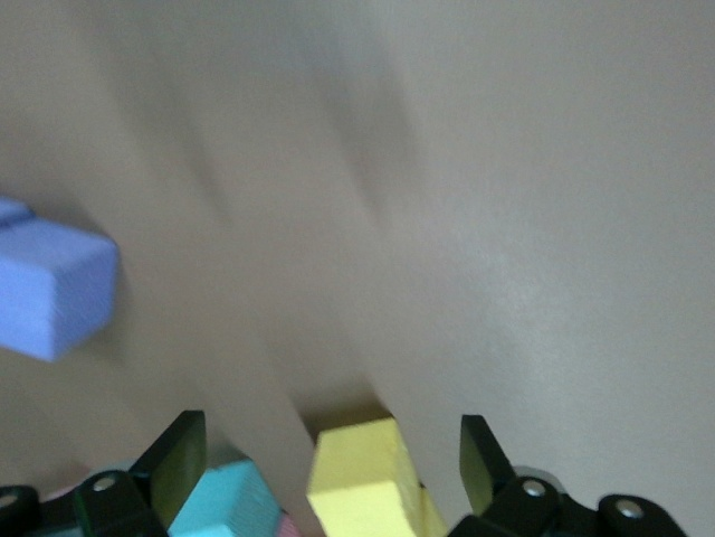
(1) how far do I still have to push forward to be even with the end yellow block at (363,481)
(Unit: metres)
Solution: Roughly 0.098 metres ahead of the tips.
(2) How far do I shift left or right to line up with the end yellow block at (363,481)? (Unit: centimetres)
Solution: It's 1.2 centimetres right.
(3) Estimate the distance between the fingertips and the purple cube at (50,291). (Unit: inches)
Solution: Close to 7.3 inches.
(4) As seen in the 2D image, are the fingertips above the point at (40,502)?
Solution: Yes.
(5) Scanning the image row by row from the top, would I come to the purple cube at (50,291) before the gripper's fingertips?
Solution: Yes.
